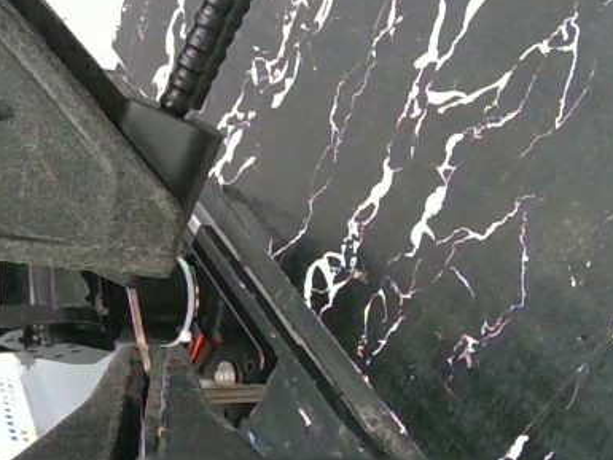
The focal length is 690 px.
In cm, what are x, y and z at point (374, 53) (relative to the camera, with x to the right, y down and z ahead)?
(3.2, -8.7, 35.9)

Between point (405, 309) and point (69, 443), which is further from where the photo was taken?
point (405, 309)

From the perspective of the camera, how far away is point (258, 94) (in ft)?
1.43

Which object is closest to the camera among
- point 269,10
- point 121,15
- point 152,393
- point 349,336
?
point 152,393

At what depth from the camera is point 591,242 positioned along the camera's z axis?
26.5cm

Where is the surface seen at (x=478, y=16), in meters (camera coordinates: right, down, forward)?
(0.070, -0.089, 0.312)

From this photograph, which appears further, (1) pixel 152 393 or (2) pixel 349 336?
(2) pixel 349 336

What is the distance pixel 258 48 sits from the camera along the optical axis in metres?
0.44

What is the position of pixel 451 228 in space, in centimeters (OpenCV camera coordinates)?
(6.0, 0.0, 31.3)

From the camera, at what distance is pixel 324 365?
1.222 feet

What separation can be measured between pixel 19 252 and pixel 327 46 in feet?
1.00

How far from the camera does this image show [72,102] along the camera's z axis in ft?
0.34

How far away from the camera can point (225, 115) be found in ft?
1.53

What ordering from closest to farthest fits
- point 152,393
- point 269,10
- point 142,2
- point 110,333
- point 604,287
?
point 152,393 → point 604,287 → point 110,333 → point 269,10 → point 142,2

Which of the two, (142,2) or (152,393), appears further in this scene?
(142,2)

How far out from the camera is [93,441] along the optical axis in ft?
0.28

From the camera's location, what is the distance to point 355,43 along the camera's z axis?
370mm

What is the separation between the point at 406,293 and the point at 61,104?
0.801 feet

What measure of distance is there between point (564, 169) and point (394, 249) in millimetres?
87

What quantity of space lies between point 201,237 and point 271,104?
0.11 metres

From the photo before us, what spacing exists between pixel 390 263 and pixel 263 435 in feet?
0.47

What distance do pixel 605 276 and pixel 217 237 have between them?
25.7 cm

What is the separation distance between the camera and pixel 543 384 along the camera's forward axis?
27.3 centimetres
